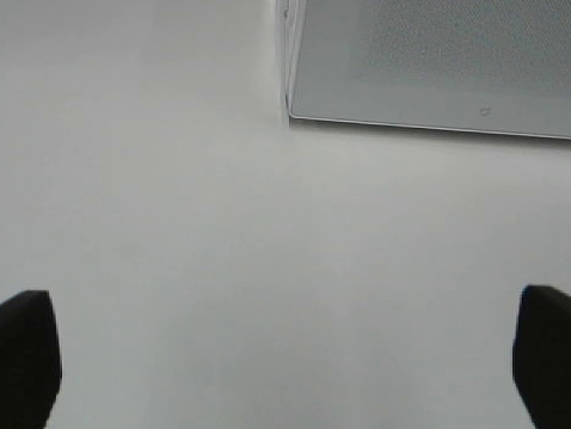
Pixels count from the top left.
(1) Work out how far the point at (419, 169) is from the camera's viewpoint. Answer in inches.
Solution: 20
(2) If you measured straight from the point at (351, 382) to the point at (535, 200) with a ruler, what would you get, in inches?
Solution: 9
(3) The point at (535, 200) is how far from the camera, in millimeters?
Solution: 489
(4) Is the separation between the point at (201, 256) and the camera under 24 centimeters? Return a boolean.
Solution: false
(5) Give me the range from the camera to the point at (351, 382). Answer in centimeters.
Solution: 38
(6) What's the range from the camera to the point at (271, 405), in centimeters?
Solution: 37
